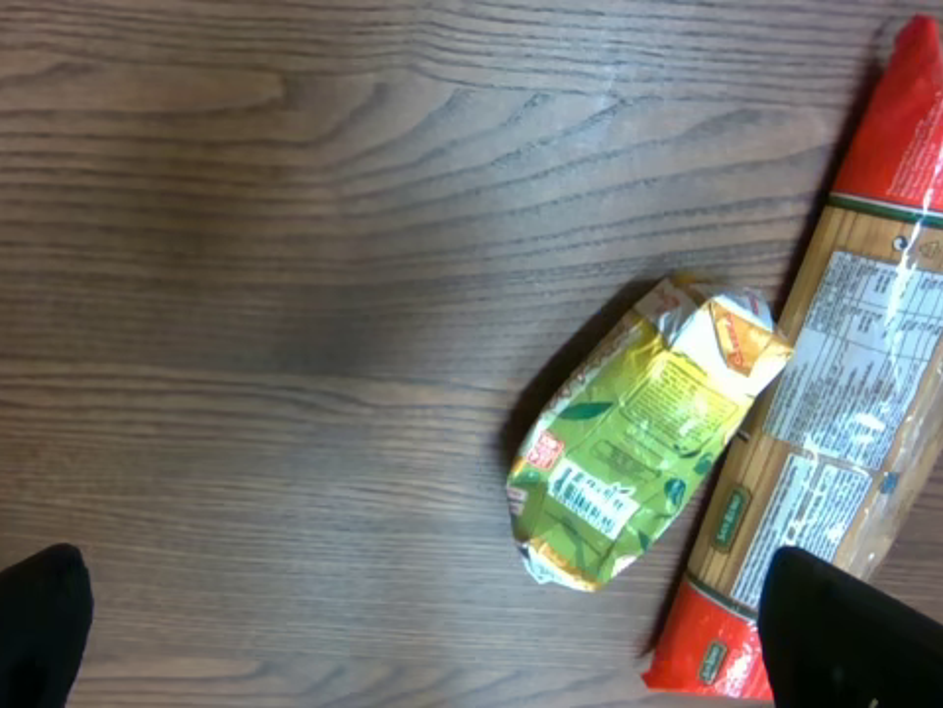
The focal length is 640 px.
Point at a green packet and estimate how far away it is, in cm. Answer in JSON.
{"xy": [637, 423], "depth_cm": 24.5}
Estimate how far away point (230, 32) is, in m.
0.24
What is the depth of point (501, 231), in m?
0.27
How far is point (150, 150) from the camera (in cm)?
25.4
